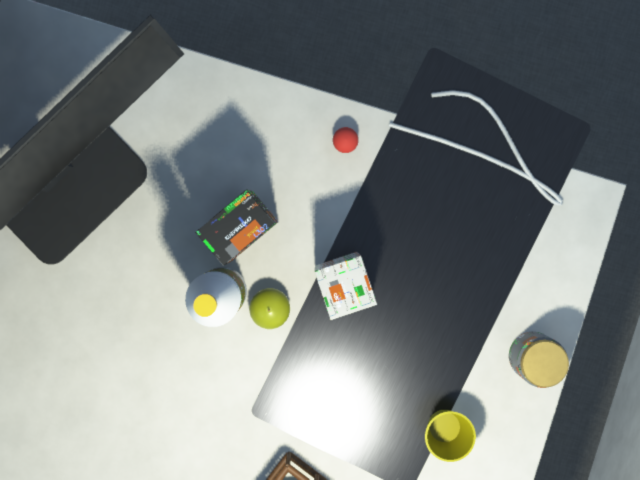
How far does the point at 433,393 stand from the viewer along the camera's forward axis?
1.97m

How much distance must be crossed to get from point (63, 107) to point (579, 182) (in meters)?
0.84

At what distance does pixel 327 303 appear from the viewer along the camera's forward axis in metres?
1.79

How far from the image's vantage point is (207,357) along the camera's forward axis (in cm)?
196.9

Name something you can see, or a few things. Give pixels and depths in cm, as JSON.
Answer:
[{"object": "box", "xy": [236, 227], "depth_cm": 178.2}]

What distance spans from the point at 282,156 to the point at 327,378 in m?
0.35

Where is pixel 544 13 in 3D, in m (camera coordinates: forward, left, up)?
(2.571, -0.453, 0.457)

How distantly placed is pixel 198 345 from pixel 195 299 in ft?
1.04

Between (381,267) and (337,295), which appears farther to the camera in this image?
(381,267)

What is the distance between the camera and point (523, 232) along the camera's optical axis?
1.96 metres

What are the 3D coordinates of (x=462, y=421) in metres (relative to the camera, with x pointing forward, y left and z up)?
(1.934, -0.216, -0.276)

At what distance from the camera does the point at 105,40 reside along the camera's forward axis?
195.8 cm

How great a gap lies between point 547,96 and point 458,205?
2.297ft

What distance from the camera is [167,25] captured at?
257.1 cm

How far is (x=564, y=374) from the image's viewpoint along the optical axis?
1854 mm

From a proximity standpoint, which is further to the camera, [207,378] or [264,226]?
[207,378]

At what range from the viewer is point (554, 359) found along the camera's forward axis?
6.082 feet
